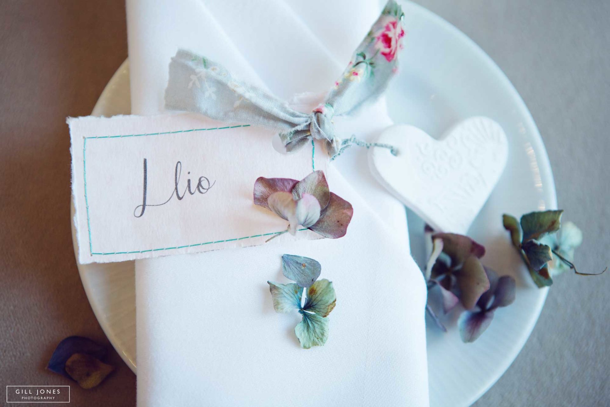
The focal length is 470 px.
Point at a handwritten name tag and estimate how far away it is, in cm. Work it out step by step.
Pixel: (174, 185)
Endpoints: (73, 190), (324, 168)
Apparent size = sqrt((324 - 73)^2 + (190 - 168)^2) = 252 px
Real size: about 10.7 cm
Distance from the camera = focal length * real size / apparent size = 470 * 10.7 / 252 = 20.0 cm
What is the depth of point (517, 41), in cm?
31.6
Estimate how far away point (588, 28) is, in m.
0.32
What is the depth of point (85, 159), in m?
0.20
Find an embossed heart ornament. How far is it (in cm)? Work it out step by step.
Pixel: (443, 170)
Endpoints: (375, 176), (504, 165)
Apparent size = sqrt((504 - 375)^2 + (176 - 165)^2) = 129 px
Real size: about 6.6 cm
Distance from the camera = focal length * real size / apparent size = 470 * 6.6 / 129 = 24.0 cm
